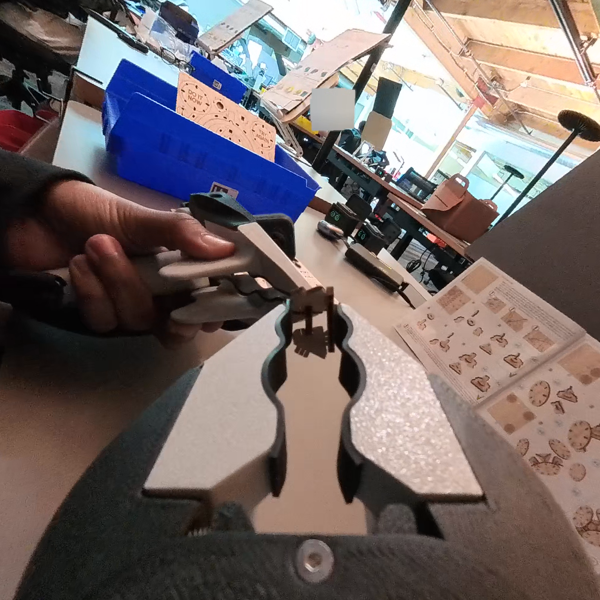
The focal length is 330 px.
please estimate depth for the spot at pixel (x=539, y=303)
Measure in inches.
16.2
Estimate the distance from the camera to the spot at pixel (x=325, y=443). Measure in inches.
9.8
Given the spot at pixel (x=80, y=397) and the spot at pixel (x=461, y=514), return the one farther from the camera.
spot at pixel (x=80, y=397)
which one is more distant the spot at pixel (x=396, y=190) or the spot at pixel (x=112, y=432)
spot at pixel (x=396, y=190)
